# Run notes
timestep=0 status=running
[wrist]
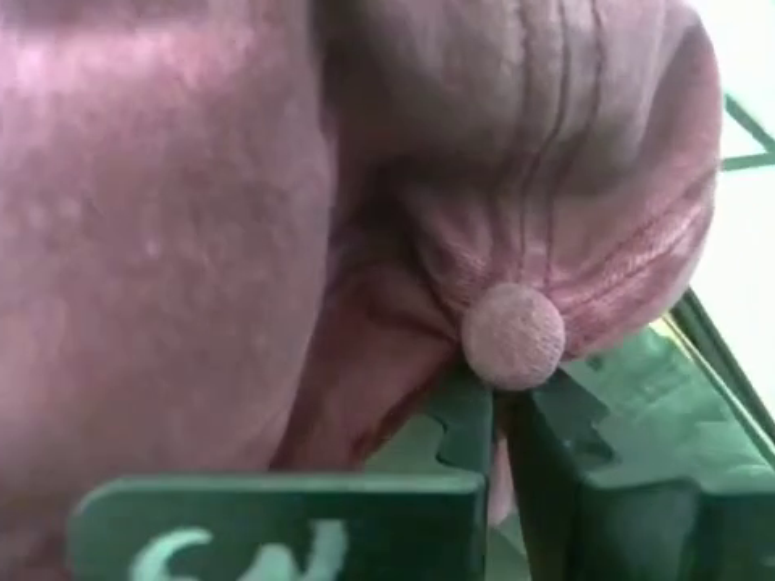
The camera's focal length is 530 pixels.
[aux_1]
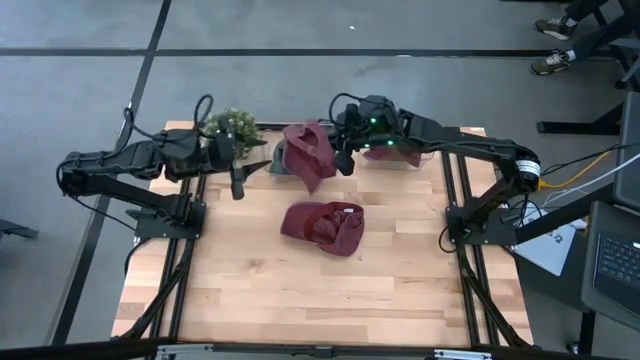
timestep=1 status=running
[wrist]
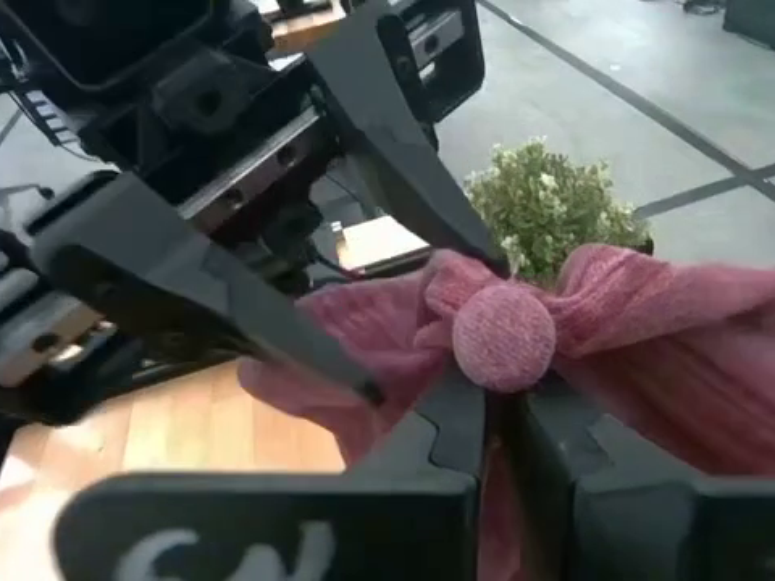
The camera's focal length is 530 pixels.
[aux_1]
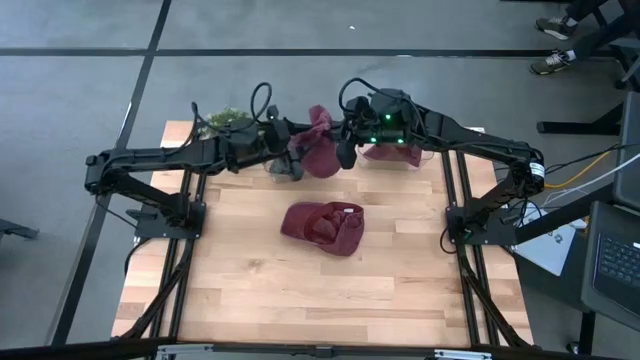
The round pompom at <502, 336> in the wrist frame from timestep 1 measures 18 mm across.
